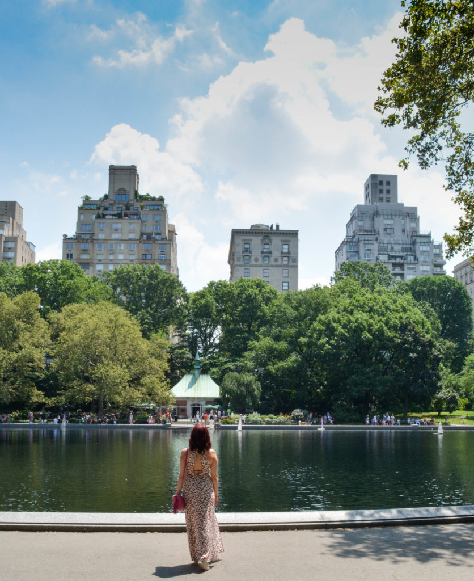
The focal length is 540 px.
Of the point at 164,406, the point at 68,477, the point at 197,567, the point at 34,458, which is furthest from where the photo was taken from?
the point at 164,406

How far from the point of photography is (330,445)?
37.5 m

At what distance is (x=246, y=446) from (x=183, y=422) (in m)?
30.3

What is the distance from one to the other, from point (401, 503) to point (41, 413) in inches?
2094

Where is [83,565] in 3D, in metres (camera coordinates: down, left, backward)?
(4.03, 2.24, -7.90)

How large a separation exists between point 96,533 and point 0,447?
2746 cm

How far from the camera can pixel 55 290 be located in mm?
75812

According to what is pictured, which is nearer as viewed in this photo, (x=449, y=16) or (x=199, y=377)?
(x=449, y=16)

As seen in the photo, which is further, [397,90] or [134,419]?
[134,419]

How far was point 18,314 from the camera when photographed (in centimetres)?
6262

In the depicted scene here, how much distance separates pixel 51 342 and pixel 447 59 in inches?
2176

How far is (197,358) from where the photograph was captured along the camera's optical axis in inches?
3014

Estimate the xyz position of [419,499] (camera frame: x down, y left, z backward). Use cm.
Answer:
(665, -582, -1717)

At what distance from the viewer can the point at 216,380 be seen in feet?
251

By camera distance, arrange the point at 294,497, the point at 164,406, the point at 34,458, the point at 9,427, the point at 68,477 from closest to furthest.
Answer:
the point at 294,497, the point at 68,477, the point at 34,458, the point at 9,427, the point at 164,406

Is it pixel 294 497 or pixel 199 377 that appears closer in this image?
pixel 294 497

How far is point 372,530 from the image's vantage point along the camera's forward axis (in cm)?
1014

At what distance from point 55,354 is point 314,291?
115 ft

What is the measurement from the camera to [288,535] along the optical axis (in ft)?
32.0

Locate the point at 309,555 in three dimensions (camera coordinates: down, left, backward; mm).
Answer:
(4158, -1134, -8469)

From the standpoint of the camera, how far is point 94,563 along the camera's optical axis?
26.4 feet

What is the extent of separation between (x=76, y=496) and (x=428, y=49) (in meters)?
19.0

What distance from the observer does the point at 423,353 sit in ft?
219
